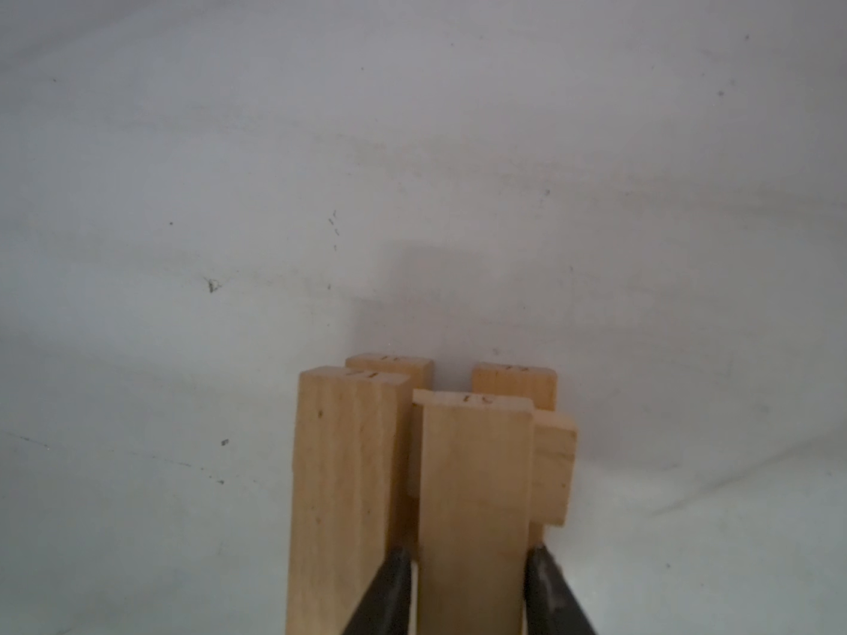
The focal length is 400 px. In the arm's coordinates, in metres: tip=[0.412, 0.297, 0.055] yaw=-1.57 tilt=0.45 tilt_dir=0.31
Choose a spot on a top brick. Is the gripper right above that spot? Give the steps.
Top brick: pixel (473, 486)
Where the gripper would land: (460, 569)
Offset right in the image ≈ 0.003 m
Offset up in the image ≈ 0.021 m
Image right, in the arm's axes = (cos(yaw), sin(yaw)) = (cos(-1.57), sin(-1.57)) = (0.001, -1.000)
Image up, in the arm's axes = (-sin(yaw), cos(yaw)) = (1.000, 0.001)
Move = offset right × image right + offset up × image up = 0.003 × (0.001, -1.000) + 0.021 × (1.000, 0.001) = (0.021, -0.003) m
Goal = tip + move = (0.412, 0.297) + (0.021, -0.003) = (0.433, 0.294) m
Distance to move = √(0.021² + (-0.003)²) = 0.021 m
Lined up (within 0.02 m)? 0.021 ≥ 0.02, so no
